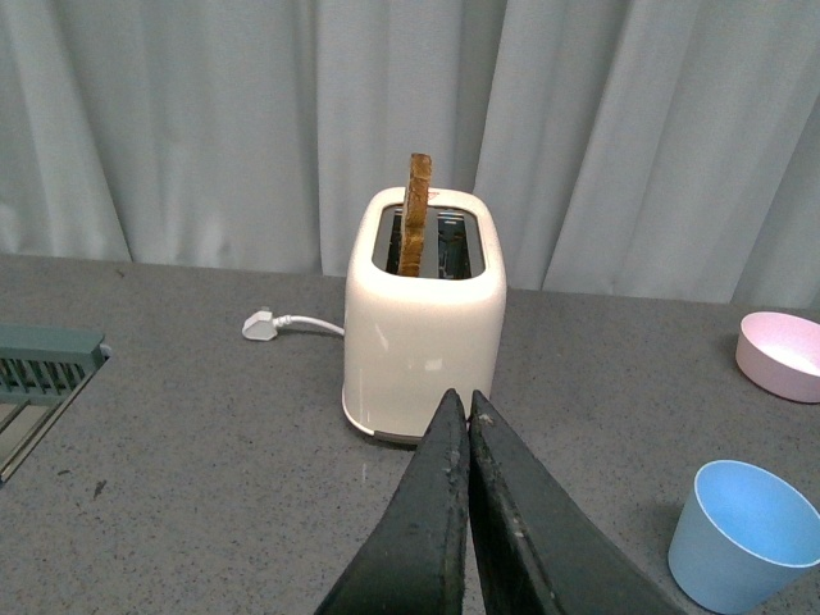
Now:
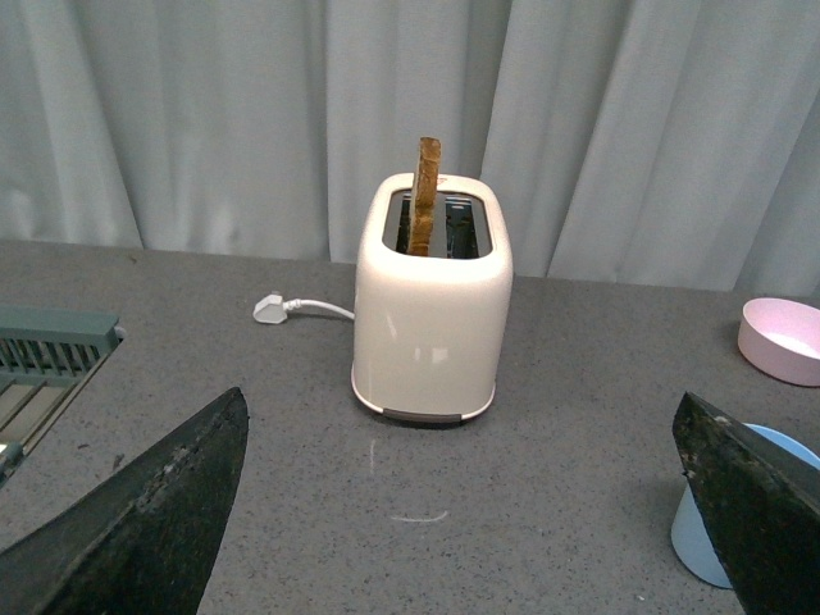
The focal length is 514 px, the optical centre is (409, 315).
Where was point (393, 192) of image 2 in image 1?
[385, 208]
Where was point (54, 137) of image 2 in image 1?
[39, 150]
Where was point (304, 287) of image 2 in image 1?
[295, 302]
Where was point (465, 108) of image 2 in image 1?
[458, 120]
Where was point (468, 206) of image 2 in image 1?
[461, 222]
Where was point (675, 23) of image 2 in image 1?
[671, 35]
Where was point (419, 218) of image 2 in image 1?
[409, 237]
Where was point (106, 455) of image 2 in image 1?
[88, 482]
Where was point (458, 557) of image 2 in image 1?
hidden
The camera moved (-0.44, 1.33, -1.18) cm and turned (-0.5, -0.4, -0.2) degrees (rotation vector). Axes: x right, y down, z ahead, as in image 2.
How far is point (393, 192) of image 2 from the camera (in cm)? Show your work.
In image 1: (385, 208)
Lens distortion: small
With the camera's turn undone = (385, 208) rotated by (0.5, 0.4, 0.2) degrees = (389, 203)
Parallax in y = 203 - 192 = 11 px
Pixels from centre = 203 - 315 = -112 px
Depth = (focal length * move down - pixels from centre * move ahead) / parallax = (514 * 1.33 - (-112) * (-1.18)) / 11 = (683.62 - 132.16) / 11 = 551.46 / 11 = 50.1 cm
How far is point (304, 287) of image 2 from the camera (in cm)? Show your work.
In image 1: (295, 302)
Lens distortion: small
With the camera's turn undone = (295, 302) rotated by (0.5, 0.4, 0.2) degrees = (299, 297)
Parallax in y = 297 - 287 = 10 px
Pixels from centre = 297 - 315 = -18 px
Depth = (focal length * move down - pixels from centre * move ahead) / parallax = (514 * 1.33 - (-18) * (-1.18)) / 10 = (683.62 - 21.24) / 10 = 662.38 / 10 = 66.2 cm
